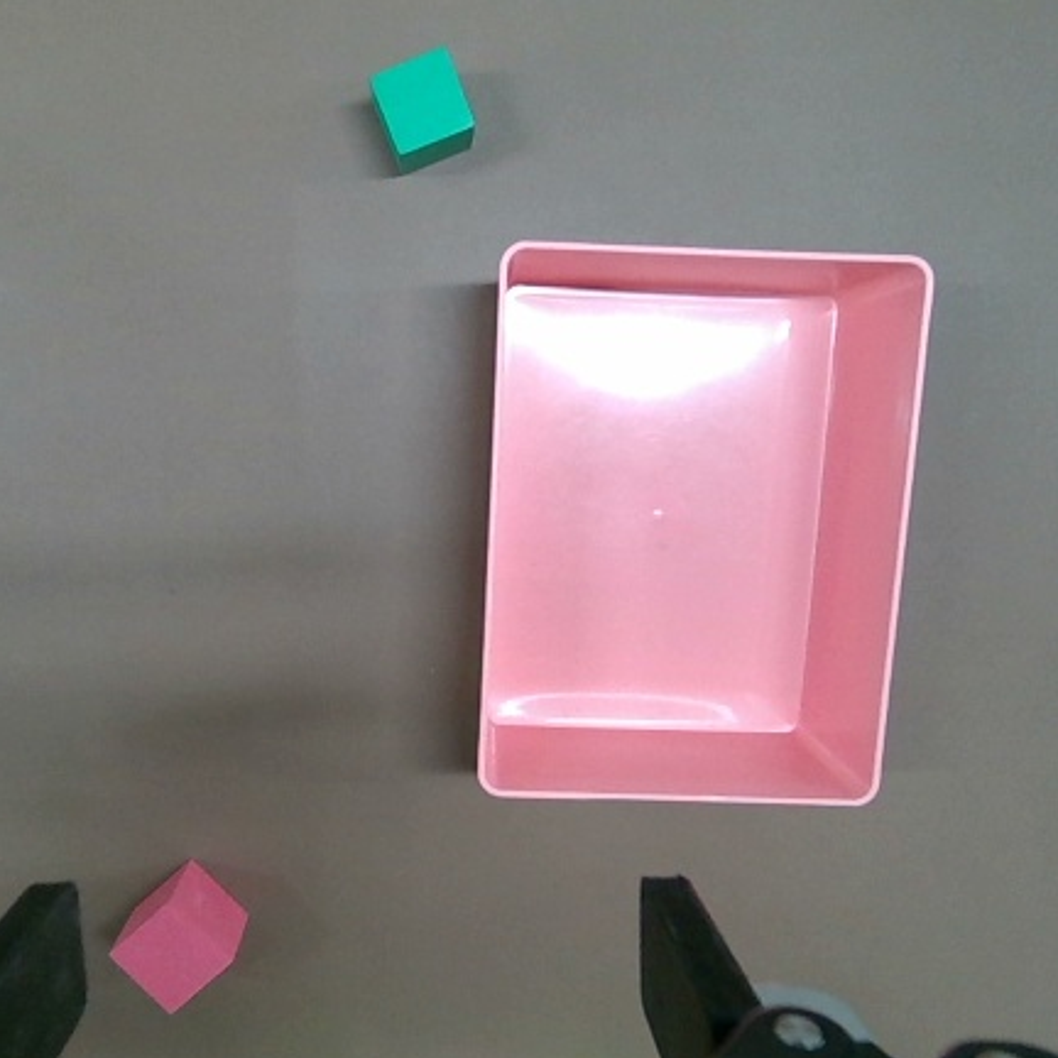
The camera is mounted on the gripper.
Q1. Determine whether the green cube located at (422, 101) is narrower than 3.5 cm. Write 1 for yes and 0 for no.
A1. 0

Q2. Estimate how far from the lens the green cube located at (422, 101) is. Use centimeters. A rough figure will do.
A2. ~56 cm

